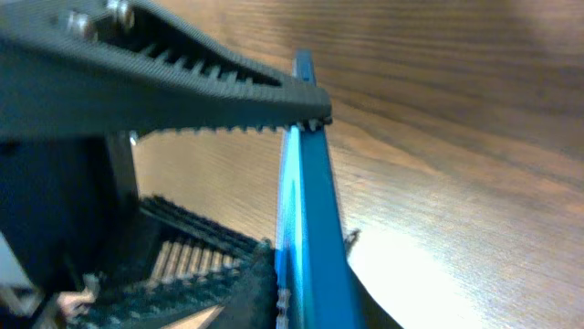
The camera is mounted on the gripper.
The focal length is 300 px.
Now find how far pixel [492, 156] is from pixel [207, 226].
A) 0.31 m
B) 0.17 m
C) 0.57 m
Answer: B
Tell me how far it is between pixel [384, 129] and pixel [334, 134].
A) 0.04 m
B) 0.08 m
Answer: A
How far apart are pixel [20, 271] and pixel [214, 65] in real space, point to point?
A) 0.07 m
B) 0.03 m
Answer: A
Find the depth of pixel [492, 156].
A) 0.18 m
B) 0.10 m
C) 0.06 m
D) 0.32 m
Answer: A
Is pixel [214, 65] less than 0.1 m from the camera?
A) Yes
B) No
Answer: A
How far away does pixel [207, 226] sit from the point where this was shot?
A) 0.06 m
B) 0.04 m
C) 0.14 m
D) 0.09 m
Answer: C
